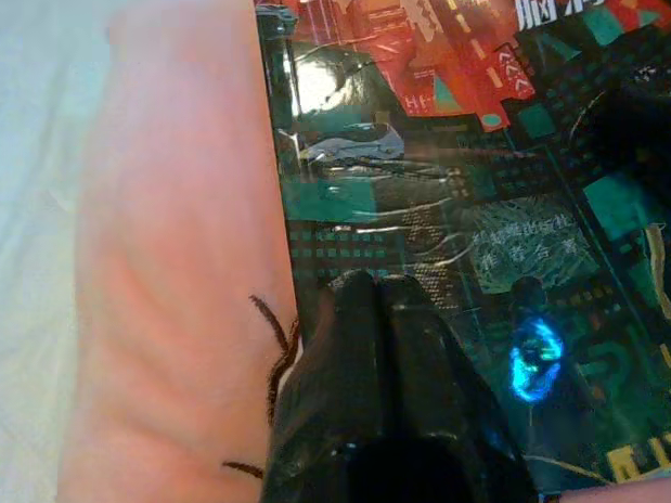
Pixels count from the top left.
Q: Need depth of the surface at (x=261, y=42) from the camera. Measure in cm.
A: 13.5 cm
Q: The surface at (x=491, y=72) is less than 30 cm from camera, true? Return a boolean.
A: True
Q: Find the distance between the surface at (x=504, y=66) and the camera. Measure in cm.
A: 13.8 cm
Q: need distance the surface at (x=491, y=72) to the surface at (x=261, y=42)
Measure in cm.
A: 7.2 cm
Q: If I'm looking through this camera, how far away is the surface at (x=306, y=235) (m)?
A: 0.112 m
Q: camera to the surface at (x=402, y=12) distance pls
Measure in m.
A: 0.142 m
